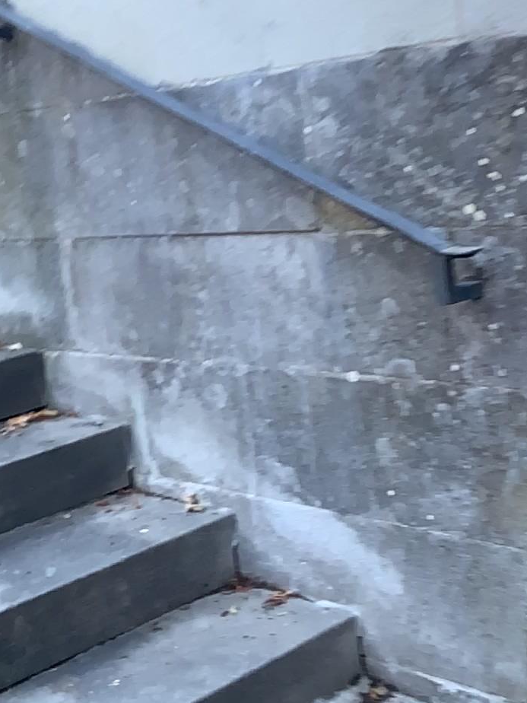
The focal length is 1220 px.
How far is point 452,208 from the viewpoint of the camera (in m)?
2.08

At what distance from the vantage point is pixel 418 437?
222 cm

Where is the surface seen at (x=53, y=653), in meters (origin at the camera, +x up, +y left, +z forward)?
(-0.56, 0.39, 2.31)

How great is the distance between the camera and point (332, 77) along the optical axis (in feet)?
7.26

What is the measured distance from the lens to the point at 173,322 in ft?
8.75

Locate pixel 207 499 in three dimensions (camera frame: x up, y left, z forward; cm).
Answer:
(-32, 12, 268)

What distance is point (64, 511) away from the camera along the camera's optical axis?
2693 millimetres

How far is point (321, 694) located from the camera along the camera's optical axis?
232 cm

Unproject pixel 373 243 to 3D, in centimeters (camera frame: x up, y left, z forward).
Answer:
(20, -20, 222)

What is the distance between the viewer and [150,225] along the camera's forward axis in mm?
2661

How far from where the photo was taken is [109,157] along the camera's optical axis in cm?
272

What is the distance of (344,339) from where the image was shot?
2313mm
